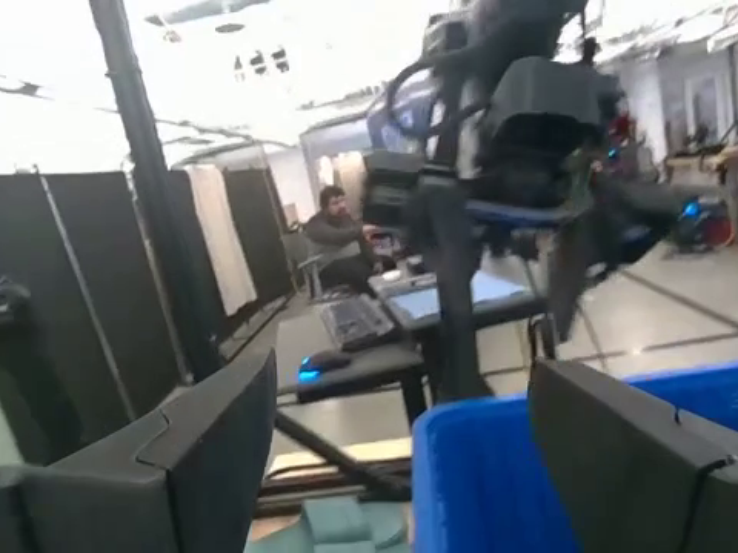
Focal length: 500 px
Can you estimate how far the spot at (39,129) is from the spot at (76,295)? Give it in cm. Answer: Straight line: 116.7cm.
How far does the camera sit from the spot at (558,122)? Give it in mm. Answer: Estimated at 267mm.
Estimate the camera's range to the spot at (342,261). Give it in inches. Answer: The depth is 141.9in.
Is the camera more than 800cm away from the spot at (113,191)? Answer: no
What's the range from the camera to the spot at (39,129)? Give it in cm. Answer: Looks like 310.6cm.
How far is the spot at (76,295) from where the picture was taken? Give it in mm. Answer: Depth: 2830mm.
